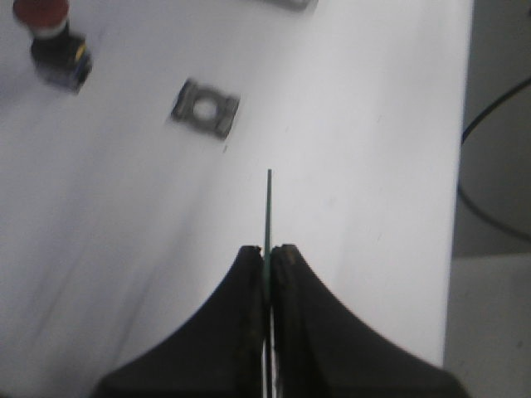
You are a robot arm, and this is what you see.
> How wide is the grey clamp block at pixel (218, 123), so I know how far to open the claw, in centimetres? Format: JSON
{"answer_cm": 5.3}
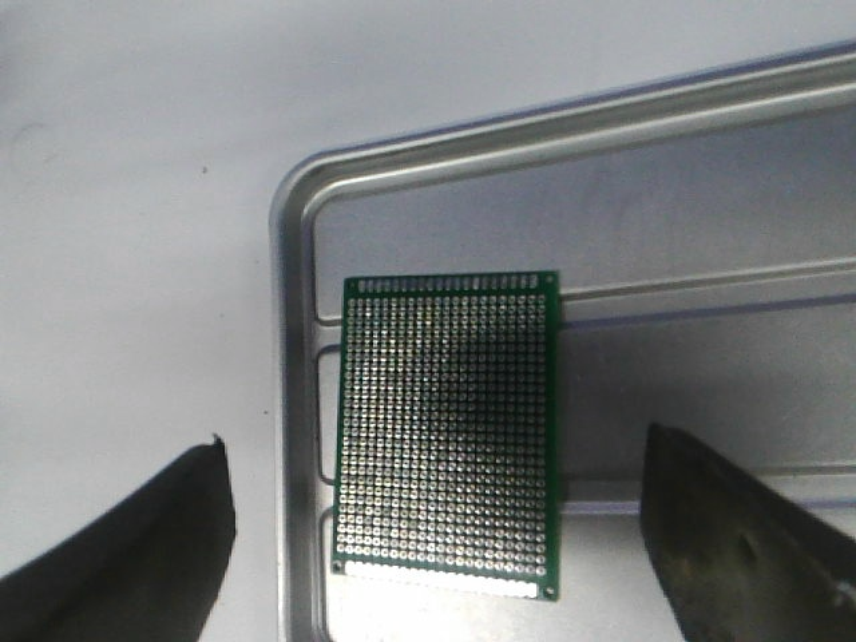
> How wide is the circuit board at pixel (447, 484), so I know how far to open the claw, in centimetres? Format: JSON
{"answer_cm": 6.0}
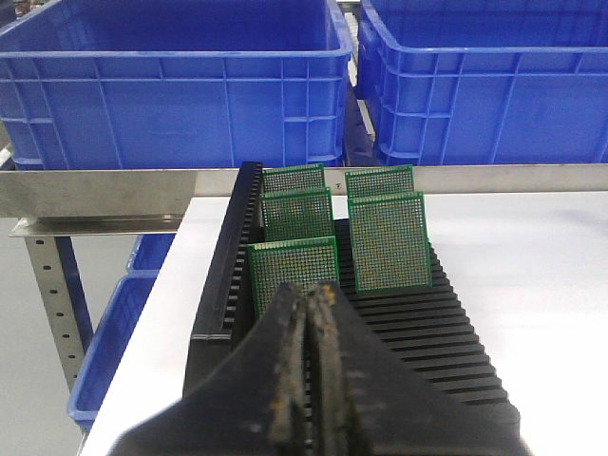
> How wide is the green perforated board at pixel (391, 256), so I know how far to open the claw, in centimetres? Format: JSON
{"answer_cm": 5.9}
